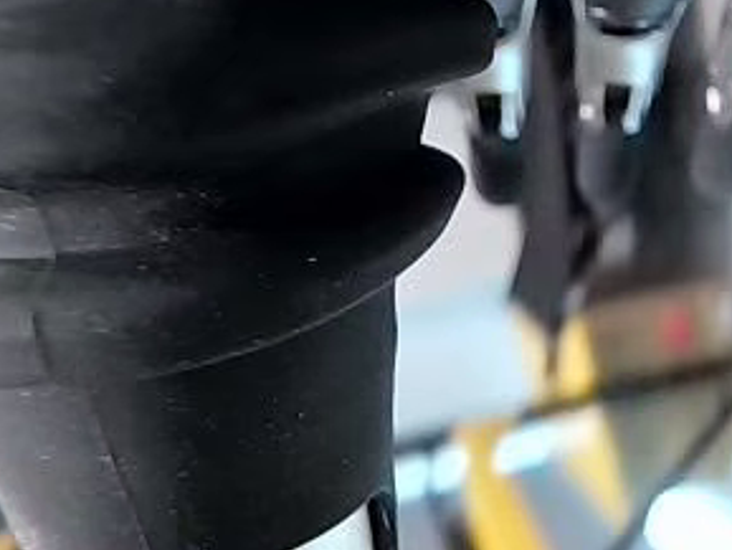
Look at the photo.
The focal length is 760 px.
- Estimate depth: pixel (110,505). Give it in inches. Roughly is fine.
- 3 inches
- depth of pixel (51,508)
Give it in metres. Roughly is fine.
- 0.08 metres
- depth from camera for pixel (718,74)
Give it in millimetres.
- 137 millimetres
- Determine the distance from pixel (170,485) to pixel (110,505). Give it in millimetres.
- 6 millimetres
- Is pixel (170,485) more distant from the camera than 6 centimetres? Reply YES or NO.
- YES
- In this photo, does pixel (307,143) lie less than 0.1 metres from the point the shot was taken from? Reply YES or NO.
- YES
